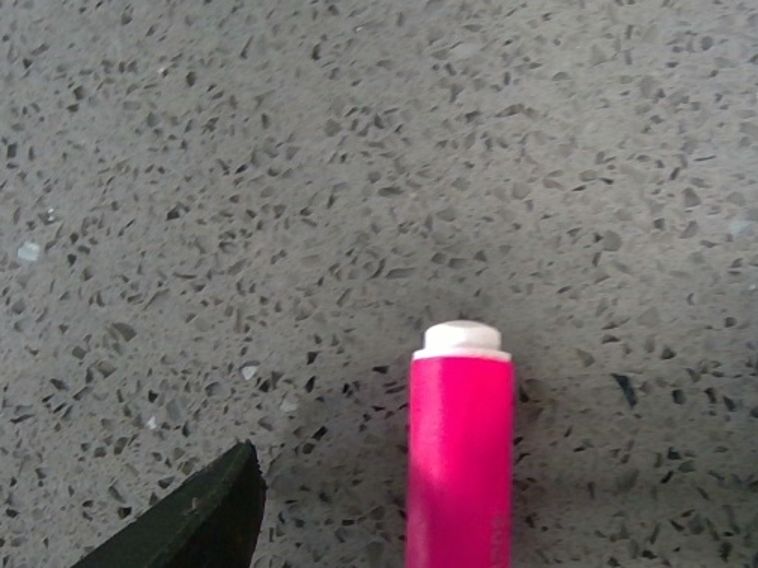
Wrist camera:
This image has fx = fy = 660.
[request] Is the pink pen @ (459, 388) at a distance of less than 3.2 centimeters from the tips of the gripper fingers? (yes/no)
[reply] yes
